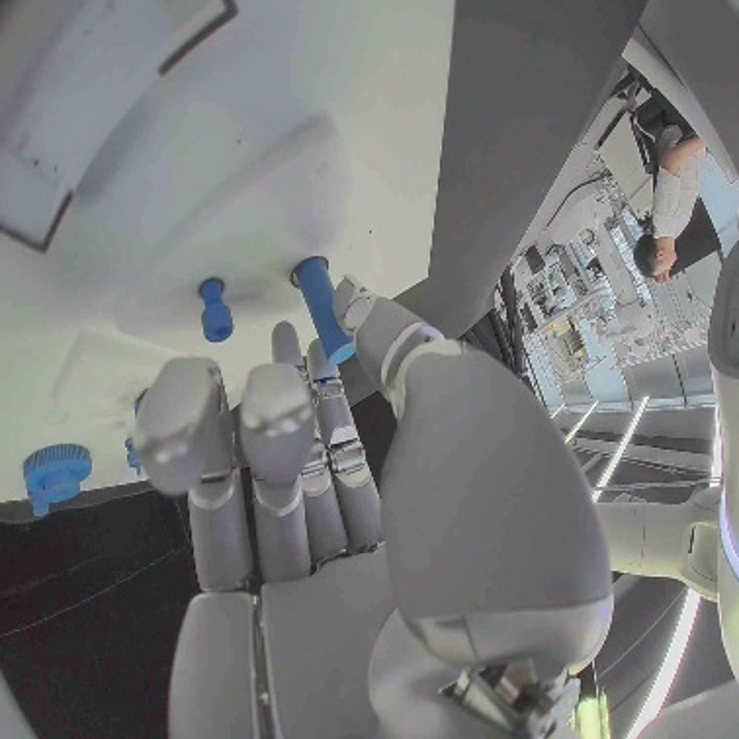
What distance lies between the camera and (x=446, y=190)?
0.470 feet

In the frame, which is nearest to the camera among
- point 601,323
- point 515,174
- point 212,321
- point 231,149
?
point 231,149

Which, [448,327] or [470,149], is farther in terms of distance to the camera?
[448,327]

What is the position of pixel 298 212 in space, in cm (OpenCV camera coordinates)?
(-3.1, -5.4, 10.5)

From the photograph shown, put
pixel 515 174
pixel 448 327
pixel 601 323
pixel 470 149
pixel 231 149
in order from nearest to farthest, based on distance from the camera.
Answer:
pixel 231 149 → pixel 470 149 → pixel 515 174 → pixel 448 327 → pixel 601 323

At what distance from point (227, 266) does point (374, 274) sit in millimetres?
104

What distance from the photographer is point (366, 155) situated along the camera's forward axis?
9.8cm

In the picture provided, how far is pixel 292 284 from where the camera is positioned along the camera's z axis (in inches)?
5.59

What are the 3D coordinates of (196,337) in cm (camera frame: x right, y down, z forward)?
(-9.4, -1.5, 12.7)

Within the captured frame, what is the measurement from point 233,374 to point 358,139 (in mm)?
155

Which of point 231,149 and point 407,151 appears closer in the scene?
point 231,149

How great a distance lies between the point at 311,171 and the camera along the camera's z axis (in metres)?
0.092

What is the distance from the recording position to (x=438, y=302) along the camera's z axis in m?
0.316

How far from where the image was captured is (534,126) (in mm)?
119

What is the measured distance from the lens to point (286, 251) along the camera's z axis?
0.120 metres

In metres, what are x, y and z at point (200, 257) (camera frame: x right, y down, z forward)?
(-0.069, -0.037, 0.092)

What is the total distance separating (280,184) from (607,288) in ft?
11.757

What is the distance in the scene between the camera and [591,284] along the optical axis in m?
2.365

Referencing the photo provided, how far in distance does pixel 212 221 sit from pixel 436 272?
0.657ft

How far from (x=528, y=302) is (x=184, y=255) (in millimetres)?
3300

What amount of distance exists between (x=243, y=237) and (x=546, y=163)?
220 millimetres

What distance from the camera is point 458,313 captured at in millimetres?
415

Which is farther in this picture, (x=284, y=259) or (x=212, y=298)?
(x=284, y=259)
